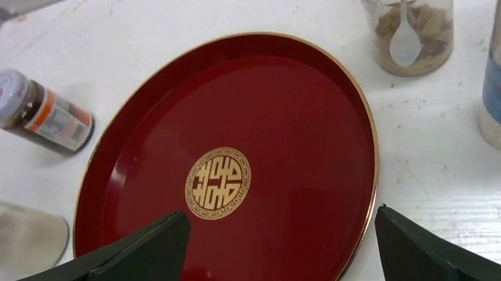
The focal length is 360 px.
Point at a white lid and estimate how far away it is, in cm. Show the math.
Position in the image: (13, 81)
Edge pixels: (14, 70), (14, 114)
Size in pixels = 114 - 70 = 44 px
True size ~ 4.6 cm
Distance = focal length * true size / size in pixels = 360 * 4.6 / 44 = 37.6 cm
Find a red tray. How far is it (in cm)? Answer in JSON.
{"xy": [250, 136], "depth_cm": 33.6}
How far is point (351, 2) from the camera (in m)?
0.357
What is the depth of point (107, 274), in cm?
8.6
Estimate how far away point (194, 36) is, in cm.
42.8
